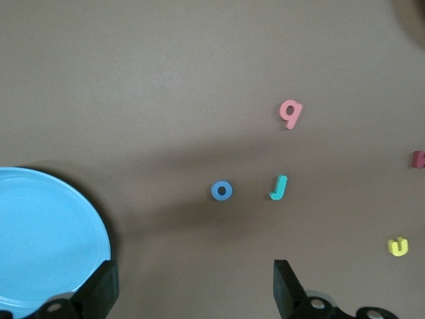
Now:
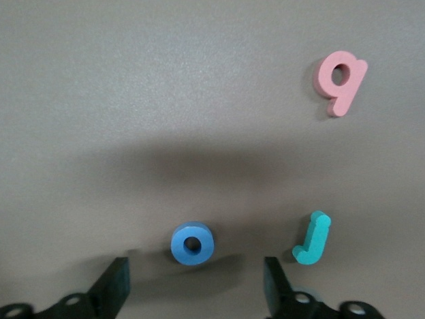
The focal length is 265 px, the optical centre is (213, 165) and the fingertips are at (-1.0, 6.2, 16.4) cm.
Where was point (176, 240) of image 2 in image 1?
[214, 189]
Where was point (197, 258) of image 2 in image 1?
[224, 196]
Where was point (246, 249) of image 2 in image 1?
[247, 193]
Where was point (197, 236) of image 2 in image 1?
[224, 186]
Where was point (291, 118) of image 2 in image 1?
[268, 129]
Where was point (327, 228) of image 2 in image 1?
[285, 181]
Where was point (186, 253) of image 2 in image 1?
[219, 195]
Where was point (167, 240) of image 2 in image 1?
[209, 189]
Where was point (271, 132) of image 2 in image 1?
[258, 136]
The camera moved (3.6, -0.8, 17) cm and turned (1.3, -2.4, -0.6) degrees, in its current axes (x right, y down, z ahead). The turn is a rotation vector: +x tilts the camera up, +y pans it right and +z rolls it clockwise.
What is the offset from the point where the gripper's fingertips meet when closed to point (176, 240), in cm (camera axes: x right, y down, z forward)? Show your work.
In image 1: (214, 189)
Lens distortion: small
With the camera's turn undone = (214, 189) rotated by (-1.3, 2.4, 0.6) degrees = (225, 195)
Disparity in x = 225 - 176 = 49 px
Pixels from centre = 225 - 213 = 12 px
Depth = (focal length * move right - pixels from centre * move ahead) / disparity = (265 * 3.6 - 12 * 17) / 49 = (954 - 204) / 49 = 750 / 49 = 15.3 cm
Right of the camera = (x - centre x) * depth / focal length = (176 - 213) * 15.3 / 265 = -2.1 cm
Down from the camera = (y - centre y) * depth / focal length = (240 - 165) * 15.3 / 265 = 4.3 cm
Offset = (right, down, depth) - fingertips = (-2.1, 4.3, 15.3) - (-1.0, 6.2, 16.4) = (-1.1, -1.9, -1.1) cm
If I closed now, would that point be between the fingertips? no
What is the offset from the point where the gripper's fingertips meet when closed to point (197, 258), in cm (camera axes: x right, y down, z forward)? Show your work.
In image 1: (224, 196)
Lens distortion: small
With the camera's turn undone = (224, 196) rotated by (-1.3, 2.4, 0.6) degrees = (235, 202)
Disparity in y = 202 - 258 = -56 px
Pixels from centre = 202 - 165 = 37 px
Depth = (focal length * move down - pixels from centre * move ahead) / disparity = (265 * (-0.8) - 37 * 17) / (-56) = (-212 - 629) / (-56) = -841 / (-56) = 15.0 cm
Right of the camera = (x - centre x) * depth / focal length = (197 - 213) * 15.0 / 265 = -0.9 cm
Down from the camera = (y - centre y) * depth / focal length = (258 - 165) * 15.0 / 265 = 5.3 cm
Offset = (right, down, depth) - fingertips = (-0.9, 5.3, 15.0) - (-1.0, 6.2, 16.4) = (0.1, -0.9, -1.4) cm
If I closed now, would that point be between the fingertips? maybe
